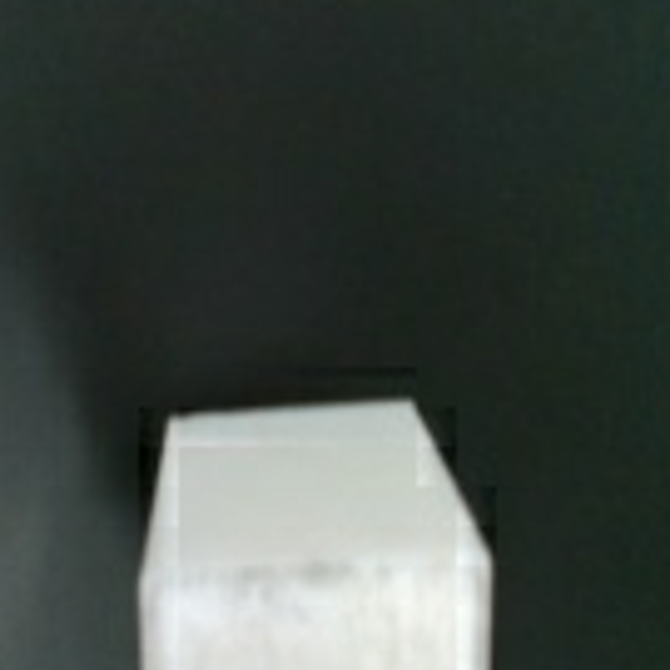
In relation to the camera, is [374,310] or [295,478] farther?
[374,310]

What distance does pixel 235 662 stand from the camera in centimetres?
7.0

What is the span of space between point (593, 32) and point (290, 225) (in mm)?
45

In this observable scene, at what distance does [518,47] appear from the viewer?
0.365ft

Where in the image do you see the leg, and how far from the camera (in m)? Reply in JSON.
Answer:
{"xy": [320, 598], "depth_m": 0.070}

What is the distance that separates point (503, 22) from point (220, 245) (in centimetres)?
4.2

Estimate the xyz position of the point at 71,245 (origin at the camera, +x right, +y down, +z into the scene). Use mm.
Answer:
(-34, -7, 99)

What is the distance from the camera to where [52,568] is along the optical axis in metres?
0.106

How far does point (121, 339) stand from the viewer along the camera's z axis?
0.337 feet

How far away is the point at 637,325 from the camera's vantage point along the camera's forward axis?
126 mm

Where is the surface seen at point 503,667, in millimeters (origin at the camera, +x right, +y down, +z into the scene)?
(28, 31, 131)

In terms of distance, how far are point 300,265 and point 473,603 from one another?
0.143 ft

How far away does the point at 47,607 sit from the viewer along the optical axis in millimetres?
106

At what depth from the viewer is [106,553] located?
0.353ft

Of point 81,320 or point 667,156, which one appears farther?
point 667,156

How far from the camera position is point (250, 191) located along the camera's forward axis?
0.342ft

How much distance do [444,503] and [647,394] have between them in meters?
0.063

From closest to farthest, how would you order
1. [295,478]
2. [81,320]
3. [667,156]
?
[295,478]
[81,320]
[667,156]
